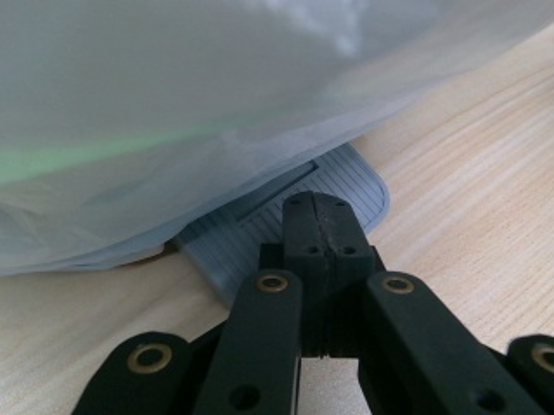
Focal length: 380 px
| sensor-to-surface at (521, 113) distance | 18.0cm |
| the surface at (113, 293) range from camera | 11.3cm |
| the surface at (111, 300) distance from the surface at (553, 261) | 15.3cm |
